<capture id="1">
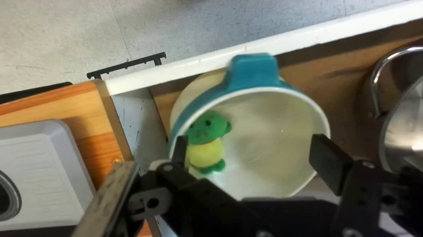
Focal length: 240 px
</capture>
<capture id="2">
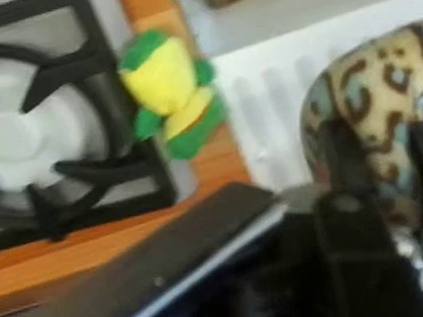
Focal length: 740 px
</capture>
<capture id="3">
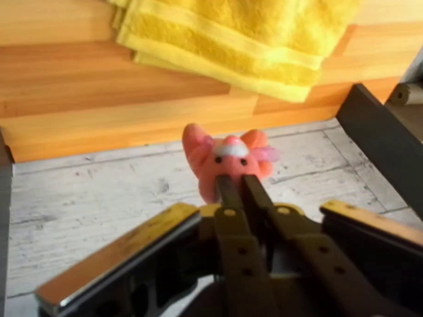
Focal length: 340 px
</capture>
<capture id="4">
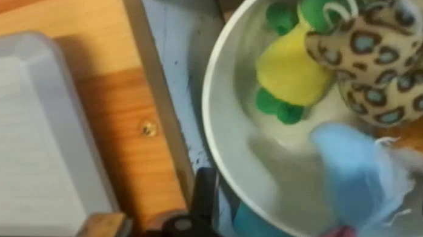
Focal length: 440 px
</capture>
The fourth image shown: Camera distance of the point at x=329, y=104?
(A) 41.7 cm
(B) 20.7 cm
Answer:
B
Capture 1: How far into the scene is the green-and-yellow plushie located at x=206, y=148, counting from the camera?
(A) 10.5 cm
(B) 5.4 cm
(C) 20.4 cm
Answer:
C
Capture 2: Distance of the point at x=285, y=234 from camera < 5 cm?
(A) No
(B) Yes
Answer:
A
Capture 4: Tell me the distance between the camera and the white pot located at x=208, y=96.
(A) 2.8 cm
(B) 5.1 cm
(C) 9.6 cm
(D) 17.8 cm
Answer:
D
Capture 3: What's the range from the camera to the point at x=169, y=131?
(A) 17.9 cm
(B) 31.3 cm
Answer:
B
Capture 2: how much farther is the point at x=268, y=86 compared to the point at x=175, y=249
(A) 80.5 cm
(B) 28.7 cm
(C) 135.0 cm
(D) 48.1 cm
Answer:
B
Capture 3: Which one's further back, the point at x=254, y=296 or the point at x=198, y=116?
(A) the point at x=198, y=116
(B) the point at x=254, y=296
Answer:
A
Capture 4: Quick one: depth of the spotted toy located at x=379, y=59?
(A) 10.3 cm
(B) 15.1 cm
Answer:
B
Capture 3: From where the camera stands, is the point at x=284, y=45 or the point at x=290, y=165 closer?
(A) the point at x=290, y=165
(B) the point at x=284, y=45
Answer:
B
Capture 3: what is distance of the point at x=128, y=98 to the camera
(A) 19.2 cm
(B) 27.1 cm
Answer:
B
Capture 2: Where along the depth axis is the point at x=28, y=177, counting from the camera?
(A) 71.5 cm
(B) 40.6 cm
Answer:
B
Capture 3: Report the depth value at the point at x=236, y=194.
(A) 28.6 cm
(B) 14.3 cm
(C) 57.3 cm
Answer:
B
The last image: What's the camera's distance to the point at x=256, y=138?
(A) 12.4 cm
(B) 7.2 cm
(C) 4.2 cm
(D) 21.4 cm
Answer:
D
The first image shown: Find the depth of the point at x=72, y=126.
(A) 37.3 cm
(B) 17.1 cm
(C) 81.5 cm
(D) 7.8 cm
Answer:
B
